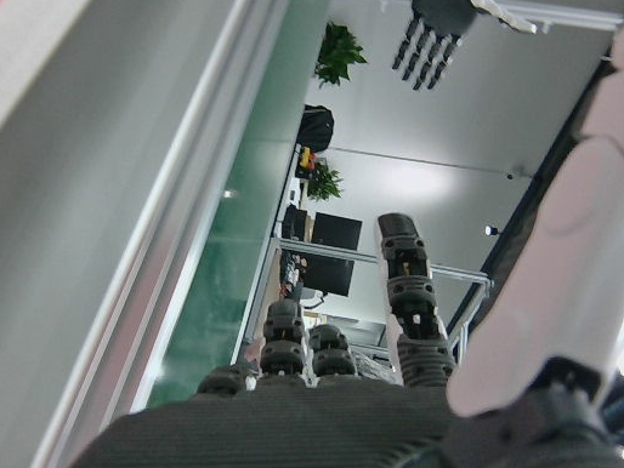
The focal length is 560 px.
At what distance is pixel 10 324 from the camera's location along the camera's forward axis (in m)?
0.533

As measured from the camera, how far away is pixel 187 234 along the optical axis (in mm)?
411

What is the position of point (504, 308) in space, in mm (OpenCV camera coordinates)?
(30, 12, 90)

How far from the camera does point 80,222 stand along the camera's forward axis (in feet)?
2.097

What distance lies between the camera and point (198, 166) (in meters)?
0.440

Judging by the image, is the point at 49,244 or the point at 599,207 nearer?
the point at 599,207

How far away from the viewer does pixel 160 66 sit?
2.629 feet

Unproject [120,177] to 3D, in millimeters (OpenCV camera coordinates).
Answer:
(-249, -74, 729)

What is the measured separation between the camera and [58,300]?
61.6 centimetres

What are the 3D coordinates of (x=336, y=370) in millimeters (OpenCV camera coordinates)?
(10, 56, 230)

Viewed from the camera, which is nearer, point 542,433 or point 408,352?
point 542,433

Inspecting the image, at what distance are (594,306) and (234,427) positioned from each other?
0.060 metres

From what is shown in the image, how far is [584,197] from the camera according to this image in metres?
0.087

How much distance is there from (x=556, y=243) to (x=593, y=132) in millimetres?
20

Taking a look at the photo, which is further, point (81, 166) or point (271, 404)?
point (81, 166)

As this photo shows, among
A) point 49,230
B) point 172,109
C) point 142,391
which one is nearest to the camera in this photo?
point 142,391

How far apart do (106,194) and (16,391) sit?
250 millimetres

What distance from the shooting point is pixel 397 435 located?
94 millimetres

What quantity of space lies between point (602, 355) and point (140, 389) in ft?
1.033

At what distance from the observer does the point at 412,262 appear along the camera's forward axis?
0.226 metres

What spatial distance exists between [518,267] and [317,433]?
0.043 metres

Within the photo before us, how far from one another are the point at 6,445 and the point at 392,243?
0.516 meters

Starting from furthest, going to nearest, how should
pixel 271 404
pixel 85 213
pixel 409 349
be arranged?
pixel 85 213, pixel 409 349, pixel 271 404
